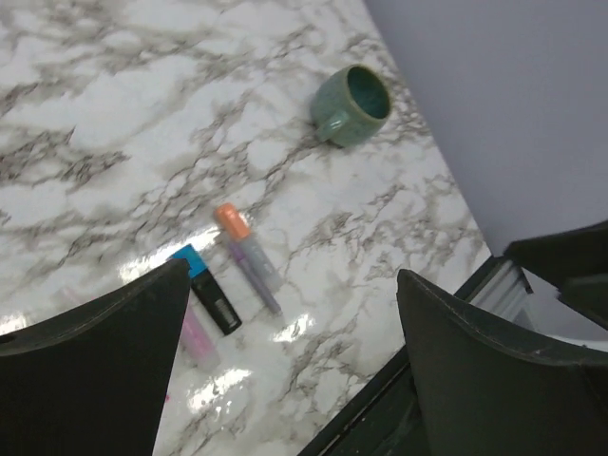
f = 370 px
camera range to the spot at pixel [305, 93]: 57.2 centimeters
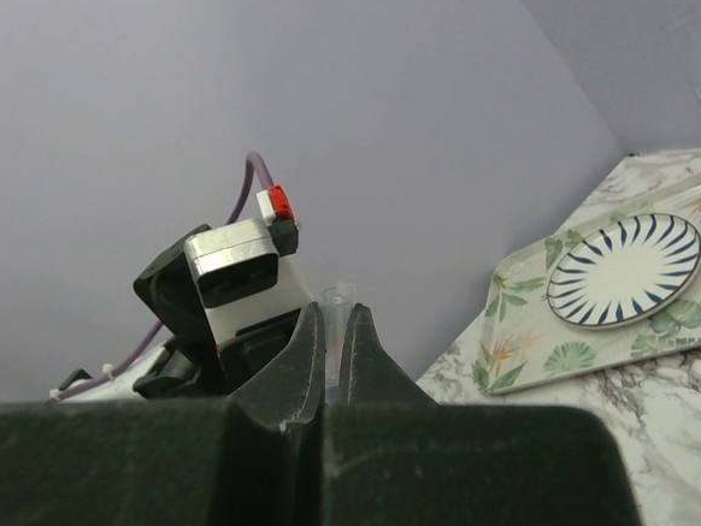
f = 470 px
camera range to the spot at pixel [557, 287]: 69.4 centimeters
